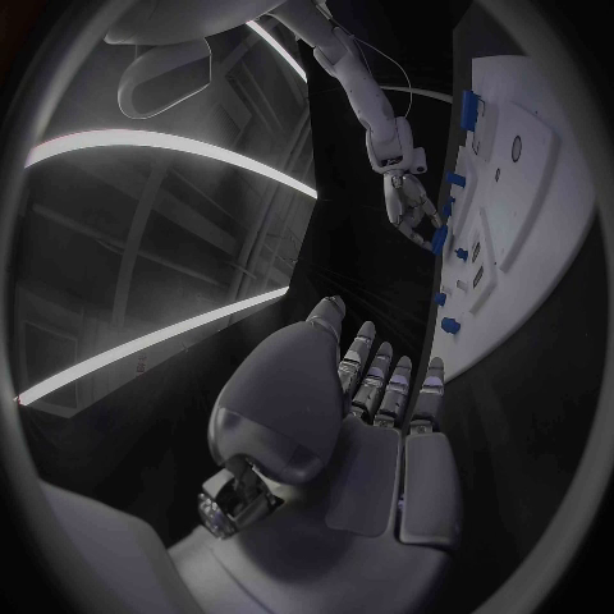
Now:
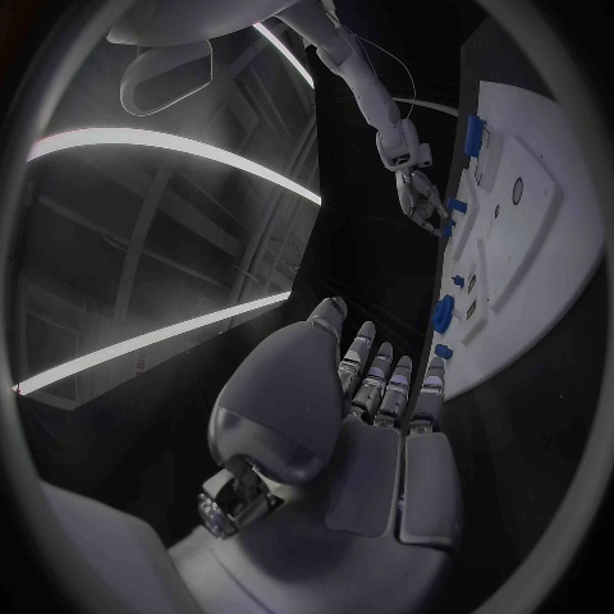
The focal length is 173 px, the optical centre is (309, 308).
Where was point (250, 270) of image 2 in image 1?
[247, 267]
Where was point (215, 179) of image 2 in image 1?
[210, 177]
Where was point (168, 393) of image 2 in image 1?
[167, 393]
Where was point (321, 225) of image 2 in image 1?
[318, 218]
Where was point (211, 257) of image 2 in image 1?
[208, 256]
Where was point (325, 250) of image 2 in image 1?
[322, 242]
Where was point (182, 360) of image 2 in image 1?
[181, 358]
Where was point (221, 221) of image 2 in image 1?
[217, 219]
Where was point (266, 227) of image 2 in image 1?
[262, 222]
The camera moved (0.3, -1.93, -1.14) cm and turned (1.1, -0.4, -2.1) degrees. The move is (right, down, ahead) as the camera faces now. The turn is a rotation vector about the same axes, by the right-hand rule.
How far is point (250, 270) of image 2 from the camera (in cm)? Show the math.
In image 1: (247, 267)
Lens distortion: too large to triangulate
Estimated depth ~ 253.0 cm
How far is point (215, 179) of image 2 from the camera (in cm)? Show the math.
In image 1: (210, 177)
Lens distortion: too large to triangulate
Estimated depth ~ 181.0 cm
